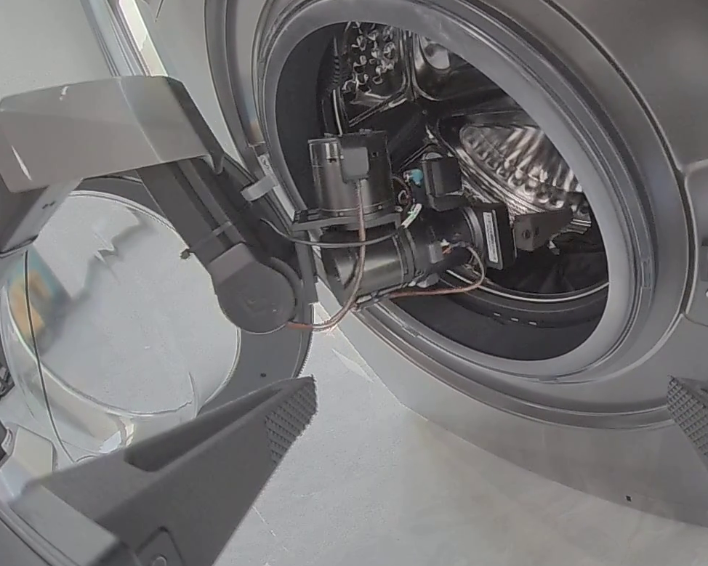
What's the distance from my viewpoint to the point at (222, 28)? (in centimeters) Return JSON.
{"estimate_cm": 26.2}

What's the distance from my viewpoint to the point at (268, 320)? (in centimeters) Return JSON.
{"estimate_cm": 28.4}

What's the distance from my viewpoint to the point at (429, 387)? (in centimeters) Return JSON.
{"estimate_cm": 49.5}

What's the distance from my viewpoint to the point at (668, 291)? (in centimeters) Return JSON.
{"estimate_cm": 14.0}

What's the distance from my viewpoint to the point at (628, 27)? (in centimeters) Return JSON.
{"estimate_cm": 7.8}

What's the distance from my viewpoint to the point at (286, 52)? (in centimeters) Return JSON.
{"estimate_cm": 22.3}

